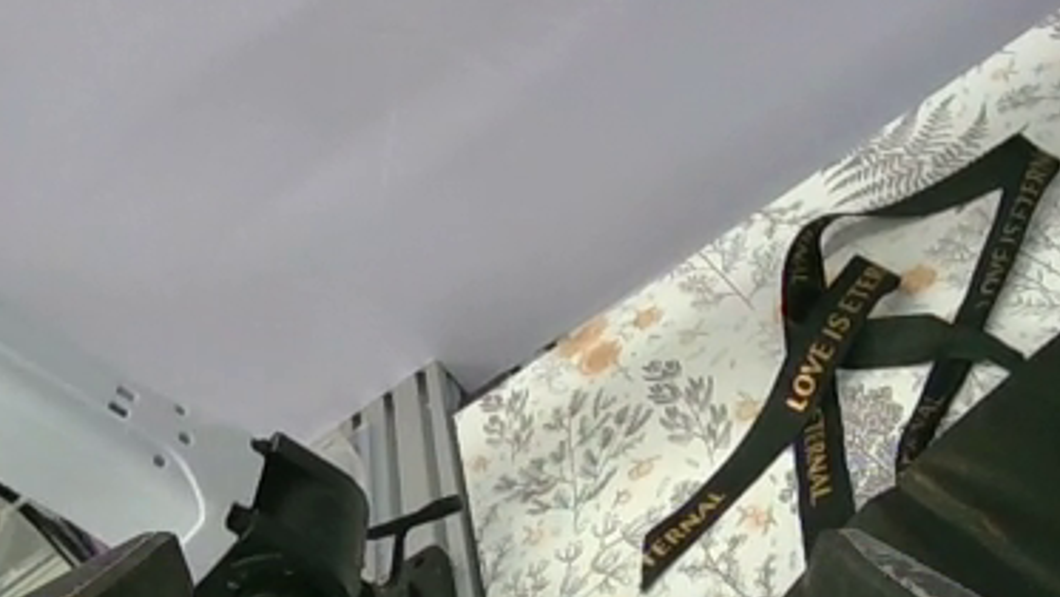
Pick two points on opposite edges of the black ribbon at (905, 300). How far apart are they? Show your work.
Actual size ≈ 27.3 cm
Edge pixels: (645, 536), (1059, 163)
Size in the image = √((1059 - 645)² + (536 - 163)²) = 557 px
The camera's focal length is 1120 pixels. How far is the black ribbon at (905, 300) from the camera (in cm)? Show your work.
Depth = focal length · actual size / size in the image = 1120 · 27.3 / 557 = 54.9 cm
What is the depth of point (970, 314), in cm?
50.8
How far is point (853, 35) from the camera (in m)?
0.717
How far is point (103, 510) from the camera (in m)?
0.443
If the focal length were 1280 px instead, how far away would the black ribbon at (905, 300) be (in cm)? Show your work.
Depth = focal length · actual size / size in the image = 1280 · 27.3 / 557 = 62.7 cm
